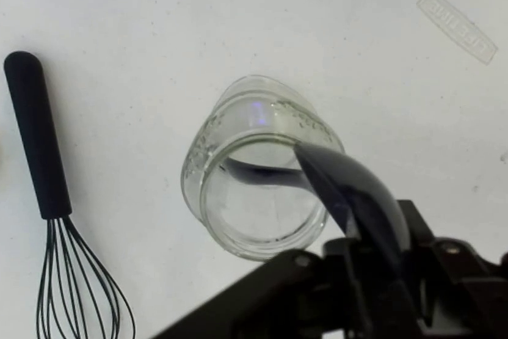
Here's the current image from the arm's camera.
**A scanner reads this picture one horizontal line at a time, beginning with the top line. Which of the handle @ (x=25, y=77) or the whisk does it reach first?
A. the handle B. the whisk**
A

**Would rotating the camera to the left push the handle further from the centre of view?
A. no B. yes**
A

**Which side of the frame should the arm head for if it wants to touch the handle: left or right?
A. right B. left**
B

